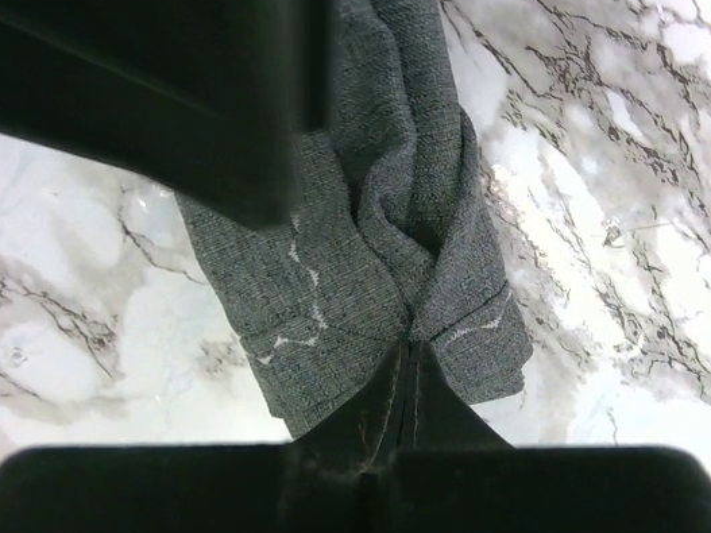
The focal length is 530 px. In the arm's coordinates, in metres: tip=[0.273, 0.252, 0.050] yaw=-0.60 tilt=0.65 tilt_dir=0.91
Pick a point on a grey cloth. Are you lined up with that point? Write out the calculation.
Grey cloth: pixel (386, 255)
Where the gripper would land if it went straight down: (411, 318)
Gap right in the picture ≈ -0.007 m
Gap up in the picture ≈ 0.027 m
Picture right, in the arm's axes = (cos(yaw), sin(yaw)) = (cos(-0.60), sin(-0.60)) = (0.825, -0.565)
Picture up, in the arm's axes = (-sin(yaw), cos(yaw)) = (0.565, 0.825)
Move = gap right × picture right + gap up × picture up = -0.007 × (0.825, -0.565) + 0.027 × (0.565, 0.825) = (0.009, 0.026) m
Target = tip + move = (0.273, 0.252) + (0.009, 0.026) = (0.282, 0.278) m
Distance to move = √(0.009² + 0.026²) = 0.028 m
Lined up (within 0.02 m)? 0.028 ≥ 0.02, so no
